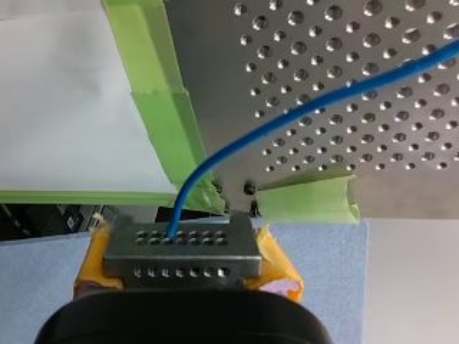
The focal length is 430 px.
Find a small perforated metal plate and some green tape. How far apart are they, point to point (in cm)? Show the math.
Small perforated metal plate: pixel (184, 254), depth ≈ 11.0 cm
Green tape: pixel (155, 93), depth ≈ 31.7 cm
Difference in the image plane ≈ 8.6 cm
Depth difference = 31.7 − 11.0 = 20.7 cm
Distance = √(difference in the image plane² + depth difference²) = √(8.6² + 20.7²) = 22.4 cm
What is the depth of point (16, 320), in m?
0.568
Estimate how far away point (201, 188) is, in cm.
38.9
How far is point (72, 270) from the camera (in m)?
0.480
